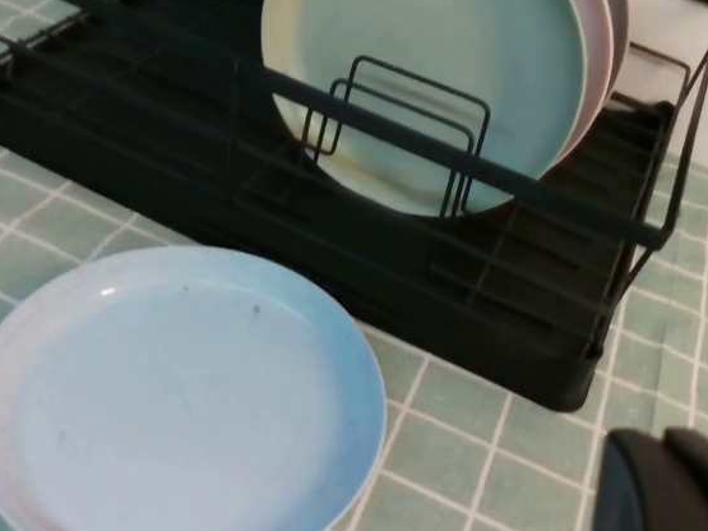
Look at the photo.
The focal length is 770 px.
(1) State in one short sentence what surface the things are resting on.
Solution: They are on a green tiled surface with pale grout lines.
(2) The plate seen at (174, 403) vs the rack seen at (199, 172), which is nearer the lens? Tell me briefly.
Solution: The plate is closest.
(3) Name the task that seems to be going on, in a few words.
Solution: Loading or unloading a dish rack.
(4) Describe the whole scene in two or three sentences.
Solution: A black wire dish rack holds a few round plates standing upright, the front one pale green and one behind it pinkish. A light blue plate lies in front of the rack on a green tiled surface with pale grout lines. Part of a dark gripper shows at the lower right corner.
